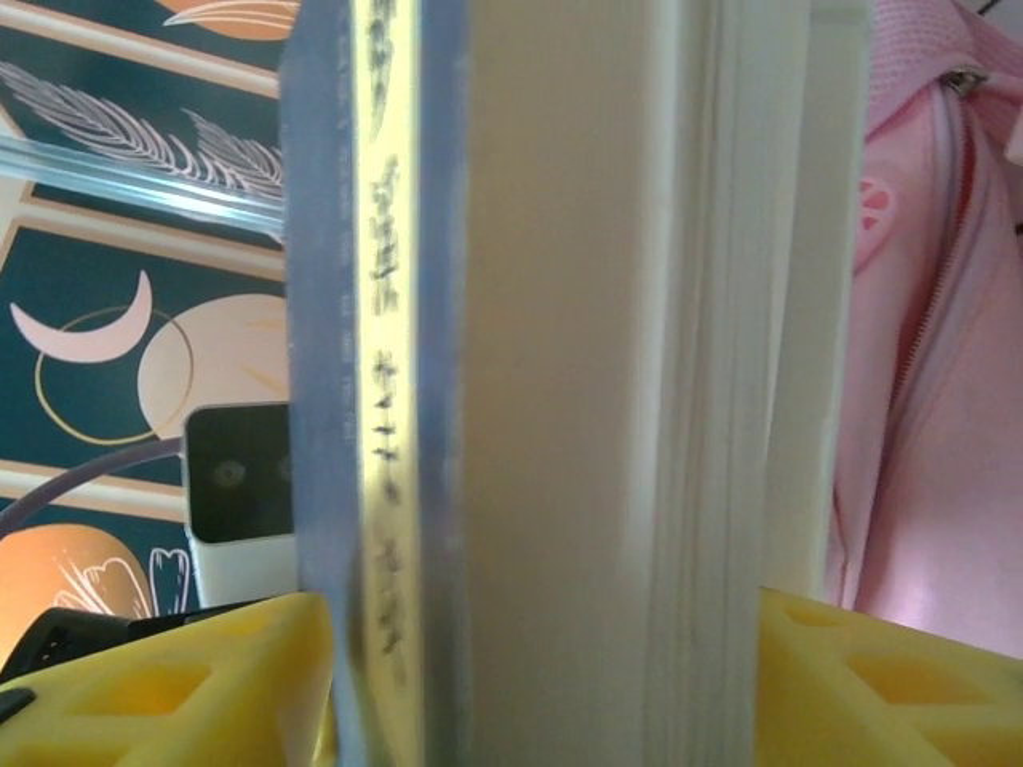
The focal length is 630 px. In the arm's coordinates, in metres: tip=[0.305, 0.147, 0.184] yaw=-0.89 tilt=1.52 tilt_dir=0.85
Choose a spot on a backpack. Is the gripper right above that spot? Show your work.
Backpack: pixel (924, 542)
Spot straight below the gripper: (525, 623)
Gap right in the picture ≈ -0.028 m, after correcting for the viewing angle (in raw pixels, the point is right of the landing spot)
Gap up in the picture ≈ 0.067 m
Picture right, in the arm's axes = (cos(yaw), sin(yaw)) = (cos(-0.89), sin(-0.89)) = (0.629, -0.777)
Picture up, in the arm's axes = (-sin(yaw), cos(yaw)) = (0.777, 0.629)
Move = gap right × picture right + gap up × picture up = -0.028 × (0.629, -0.777) + 0.067 × (0.777, 0.629) = (0.034, 0.064) m
Goal = tip + move = (0.305, 0.147) + (0.034, 0.064) = (0.339, 0.211) m
Length of the move = √(0.034² + 0.064²) = 0.072 m
Lined up (within 0.02 m)? 0.072 ≥ 0.02, so no
